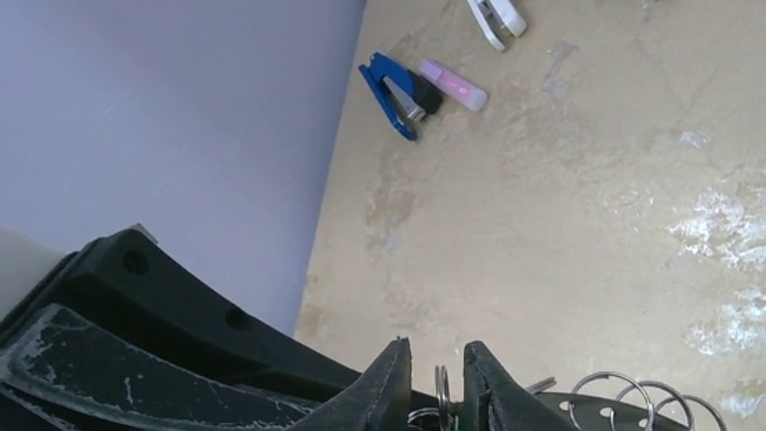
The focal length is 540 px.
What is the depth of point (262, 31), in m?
0.710
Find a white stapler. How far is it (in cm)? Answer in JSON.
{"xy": [494, 11], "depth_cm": 58.6}
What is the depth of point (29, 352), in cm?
12.5
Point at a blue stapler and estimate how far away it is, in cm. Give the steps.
Pixel: (406, 97)
Endpoints: (382, 109), (412, 72)
Apparent size = sqrt((412 - 382)^2 + (109 - 72)^2) = 48 px
Physical size: about 5.6 cm
Distance = focal length * physical size / apparent size = 540 * 5.6 / 48 = 63.0 cm
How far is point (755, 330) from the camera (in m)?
0.381
